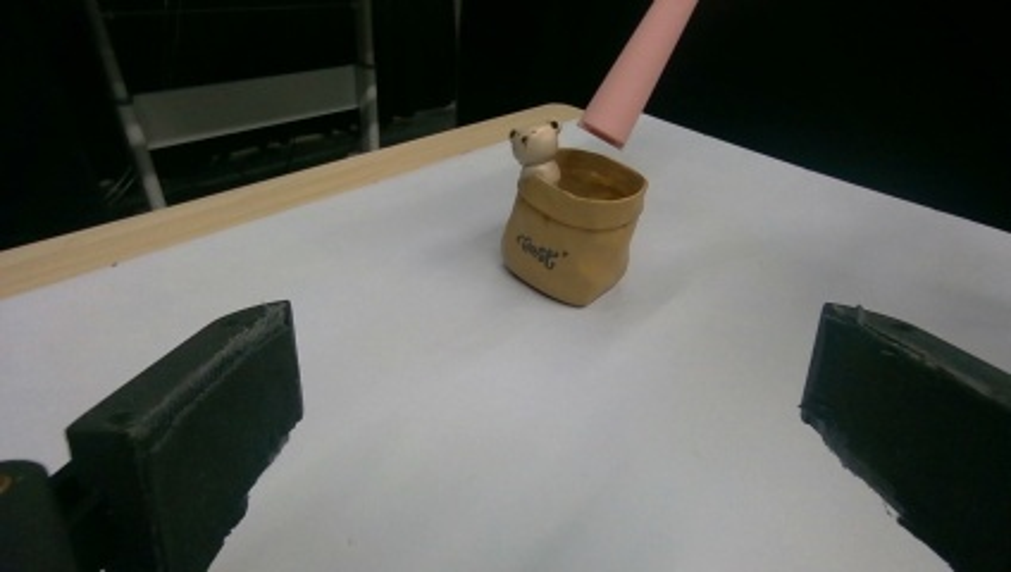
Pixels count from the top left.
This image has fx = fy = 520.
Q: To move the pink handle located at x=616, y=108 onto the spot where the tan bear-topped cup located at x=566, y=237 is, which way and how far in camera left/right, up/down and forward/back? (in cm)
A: left: 2.2, then down: 6.4, then forward: 3.7
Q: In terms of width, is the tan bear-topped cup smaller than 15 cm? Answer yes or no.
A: yes
